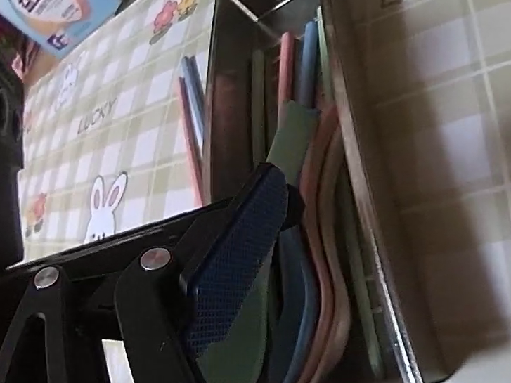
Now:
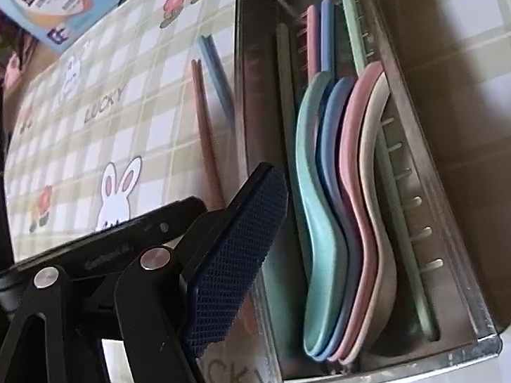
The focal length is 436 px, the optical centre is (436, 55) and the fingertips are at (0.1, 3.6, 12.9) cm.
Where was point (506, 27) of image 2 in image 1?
[472, 66]
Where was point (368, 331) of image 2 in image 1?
[324, 366]
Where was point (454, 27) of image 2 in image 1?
[421, 63]
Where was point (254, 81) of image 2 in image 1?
[226, 108]
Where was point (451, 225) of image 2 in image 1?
[398, 272]
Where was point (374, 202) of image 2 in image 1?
[331, 240]
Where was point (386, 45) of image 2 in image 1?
[344, 86]
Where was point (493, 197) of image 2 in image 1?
[446, 244]
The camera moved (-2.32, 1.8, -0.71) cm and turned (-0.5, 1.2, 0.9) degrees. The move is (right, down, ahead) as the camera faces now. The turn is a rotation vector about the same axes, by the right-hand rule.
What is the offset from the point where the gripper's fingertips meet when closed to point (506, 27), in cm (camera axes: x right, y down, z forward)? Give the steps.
Match in image 1: (472, 66)
Lens distortion: small
Without the rotation = (472, 66) rotated by (0.5, -1.2, -0.9) degrees = (463, 62)
Parallax in x = 463 - 506 = -43 px
Pixels from centre = 463 - 436 = 27 px
Depth = (focal length × move right - pixels from centre × move ahead) / parallax = (436 × (-2.32) - 27 × (-0.71)) / (-43) = (-1011.52 - (-19.17)) / (-43) = -992.35 / (-43) = 23.1 cm
Right of the camera = (x - centre x) × depth / focal length = (506 - 436) × 23.1 / 436 = 3.7 cm
Down from the camera = (y - centre y) × depth / focal length = (27 - 55) × 23.1 / 436 = -1.5 cm
From the fingertips = (right, down, depth) - fingertips = (3.7, -1.5, 23.1) - (0.1, 3.6, 12.9) = (3.6, -5.1, 10.2) cm
If I closed now, would that point be between the fingertips? no
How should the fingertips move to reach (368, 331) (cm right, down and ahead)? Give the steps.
Match in image 1: (324, 366)
Lens distortion: too large to triangulate
Estimated depth ≈ 14.4 cm
Right of the camera ≈ -2.7 cm
Down from the camera ≈ 10.8 cm
From the fingertips = (right, down, depth) - fingertips = (-2.7, 10.8, 14.4) - (0.1, 3.6, 12.9) = (-2.8, 7.2, 1.5) cm
If I closed now, would that point be between the fingertips? no
